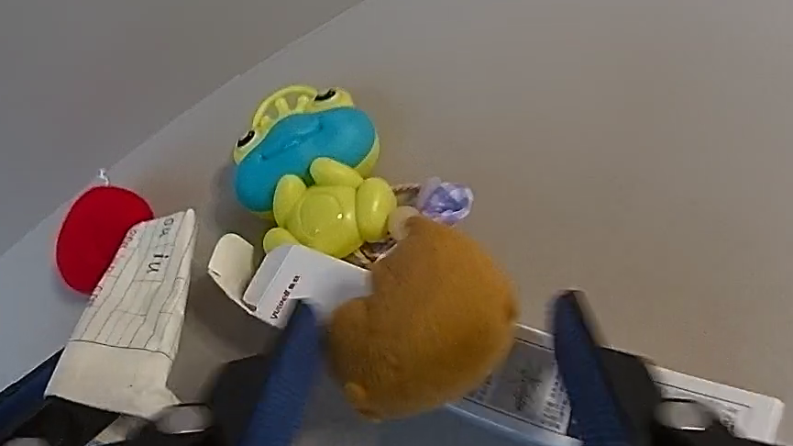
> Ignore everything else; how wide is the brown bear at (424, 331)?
2.9 cm
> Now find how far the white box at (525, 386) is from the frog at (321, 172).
9.2 cm
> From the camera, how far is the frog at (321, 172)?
17.6 cm
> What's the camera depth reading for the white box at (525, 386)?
12.5 cm
